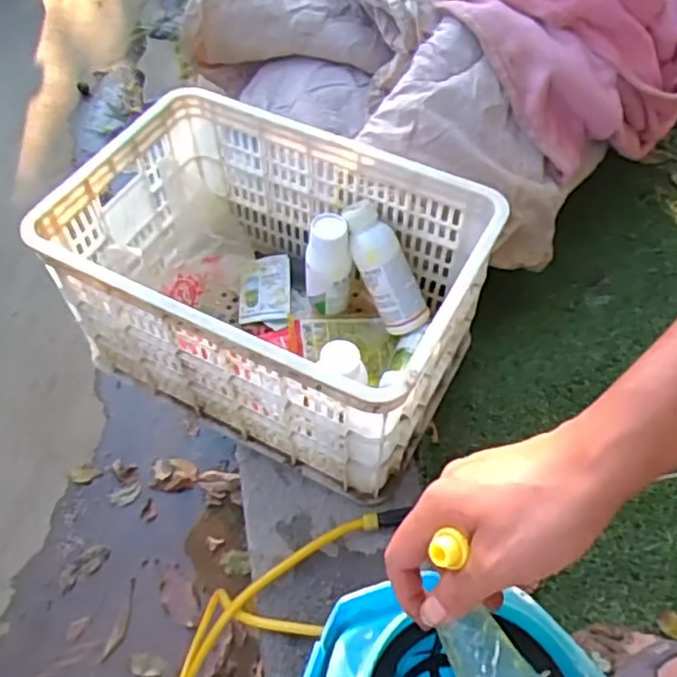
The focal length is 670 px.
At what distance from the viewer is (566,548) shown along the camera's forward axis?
308 mm

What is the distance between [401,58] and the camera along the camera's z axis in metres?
1.015

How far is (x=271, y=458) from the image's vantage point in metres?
0.951

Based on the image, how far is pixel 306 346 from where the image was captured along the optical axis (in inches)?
39.87

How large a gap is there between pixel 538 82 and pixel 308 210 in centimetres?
39.1

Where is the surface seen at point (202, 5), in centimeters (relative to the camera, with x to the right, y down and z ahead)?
(-22.6, -55.2, 110.8)

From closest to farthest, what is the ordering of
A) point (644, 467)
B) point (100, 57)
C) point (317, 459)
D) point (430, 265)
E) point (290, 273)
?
point (644, 467), point (317, 459), point (430, 265), point (290, 273), point (100, 57)

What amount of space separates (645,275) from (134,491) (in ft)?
3.569

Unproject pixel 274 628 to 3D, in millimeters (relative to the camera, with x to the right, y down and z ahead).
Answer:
(-78, 352, 811)

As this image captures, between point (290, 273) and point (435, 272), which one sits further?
point (290, 273)

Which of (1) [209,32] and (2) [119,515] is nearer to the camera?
(1) [209,32]

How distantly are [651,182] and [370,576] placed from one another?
3.209ft

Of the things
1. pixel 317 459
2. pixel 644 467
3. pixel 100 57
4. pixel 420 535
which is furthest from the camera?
pixel 100 57

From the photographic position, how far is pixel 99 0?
248.4cm

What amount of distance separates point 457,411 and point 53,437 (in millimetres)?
904

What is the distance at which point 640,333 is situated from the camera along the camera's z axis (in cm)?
112.0

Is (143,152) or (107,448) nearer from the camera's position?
(143,152)

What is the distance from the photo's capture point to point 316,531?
892 mm

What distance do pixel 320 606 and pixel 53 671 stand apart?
663mm

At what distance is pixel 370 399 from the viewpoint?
2.250 feet

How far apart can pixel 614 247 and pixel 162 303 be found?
84.4 cm

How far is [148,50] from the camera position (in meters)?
2.188

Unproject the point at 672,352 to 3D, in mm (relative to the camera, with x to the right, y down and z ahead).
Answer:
(149, 6, 298)
